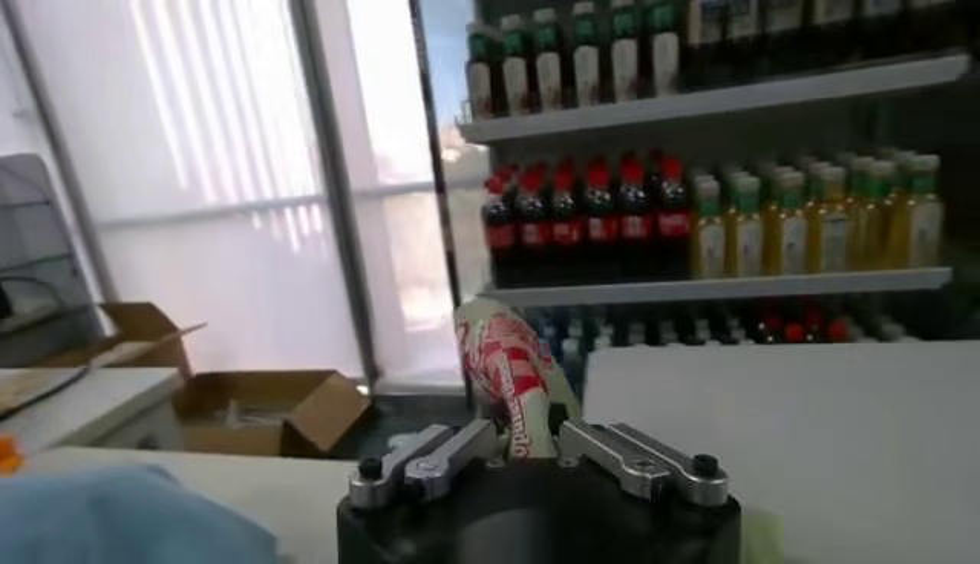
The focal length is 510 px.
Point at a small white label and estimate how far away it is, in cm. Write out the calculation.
Pixel: (587, 54)
Edges: (586, 46), (586, 104)
Apparent size = 104 - 46 = 58 px
Physical size ≈ 10.6 cm
Depth = focal length × physical size / apparent size = 510 × 10.6 / 58 = 93.2 cm
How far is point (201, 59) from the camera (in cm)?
188.4
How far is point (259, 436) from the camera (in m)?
1.615
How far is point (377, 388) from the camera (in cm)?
209.0
